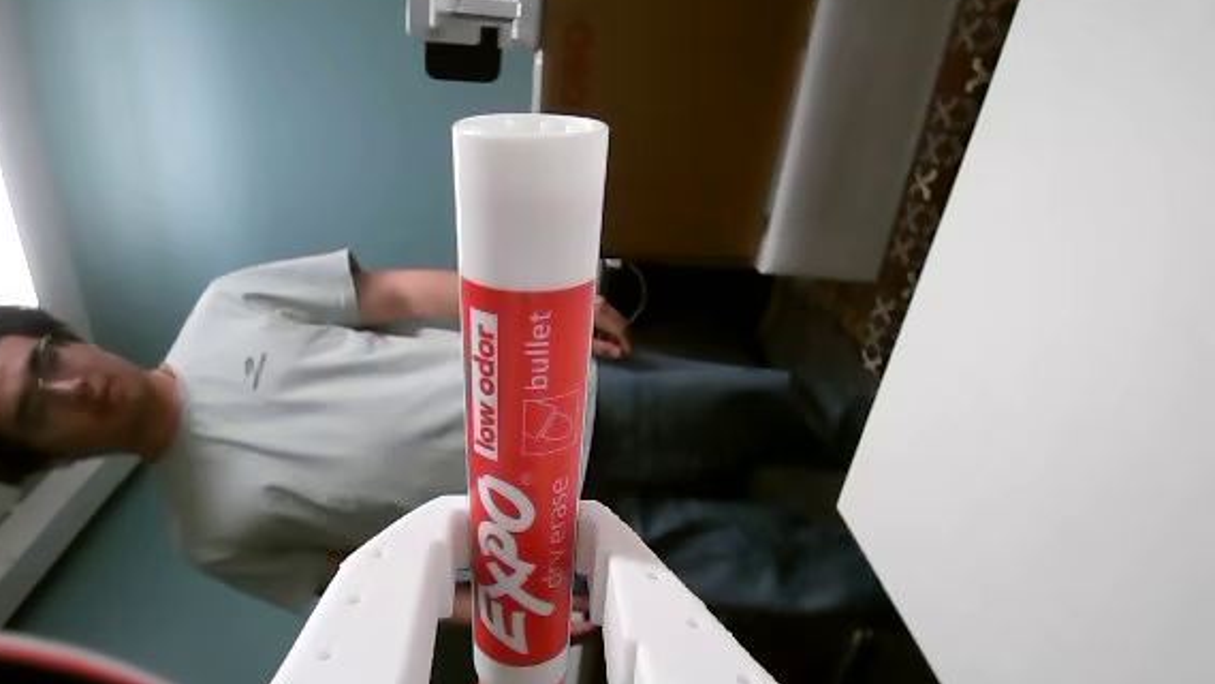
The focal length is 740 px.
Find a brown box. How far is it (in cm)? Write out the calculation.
Pixel: (682, 5)
Opposite edges: (543, 62), (794, 84)
Size in the image = √((794 − 543)² + (84 − 62)²) = 252 px
Physical size ≈ 25.4 cm
Distance = focal length × physical size ÷ size in the image = 740 × 25.4 ÷ 252 = 74.6 cm
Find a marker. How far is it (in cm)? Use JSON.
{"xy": [547, 285], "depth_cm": 11.3}
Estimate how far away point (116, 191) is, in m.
3.006
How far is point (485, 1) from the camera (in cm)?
76.4
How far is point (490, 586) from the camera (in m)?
0.146
